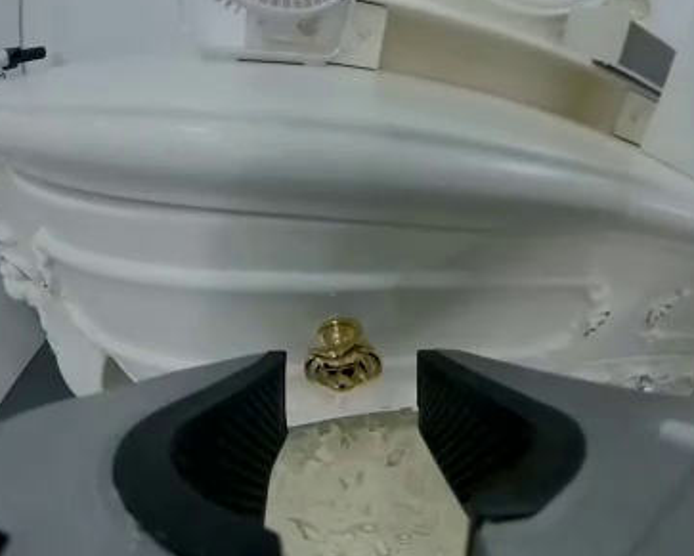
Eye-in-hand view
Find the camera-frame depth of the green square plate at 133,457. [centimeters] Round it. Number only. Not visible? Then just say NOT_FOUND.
NOT_FOUND
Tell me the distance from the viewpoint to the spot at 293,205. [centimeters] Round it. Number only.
8
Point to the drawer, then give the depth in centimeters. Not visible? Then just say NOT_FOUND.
220,316, 12cm
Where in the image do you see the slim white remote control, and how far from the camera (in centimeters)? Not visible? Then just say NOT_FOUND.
NOT_FOUND
